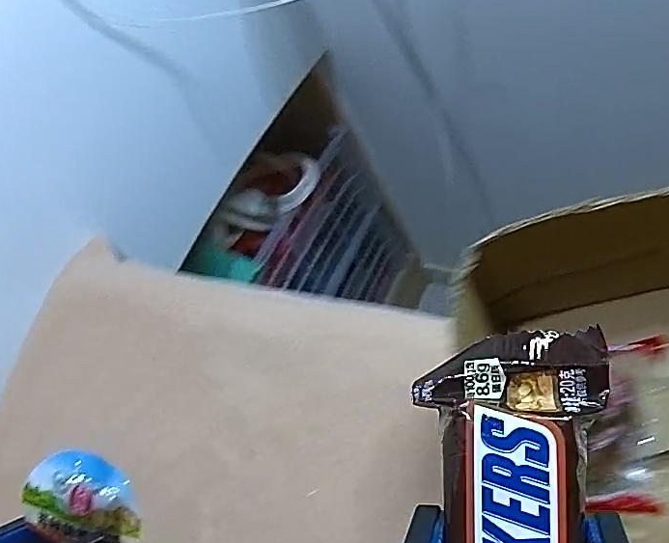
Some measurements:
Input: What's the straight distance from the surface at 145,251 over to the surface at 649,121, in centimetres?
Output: Roughly 53.5cm.
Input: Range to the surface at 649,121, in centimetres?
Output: That's 56.4cm.
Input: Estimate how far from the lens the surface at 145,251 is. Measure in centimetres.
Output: It's roughly 57.4cm from the lens.
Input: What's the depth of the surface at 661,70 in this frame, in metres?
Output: Maybe 0.504m.
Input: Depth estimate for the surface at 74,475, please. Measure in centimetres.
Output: The camera is 17.2cm from the surface at 74,475.
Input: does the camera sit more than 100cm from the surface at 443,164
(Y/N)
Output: N
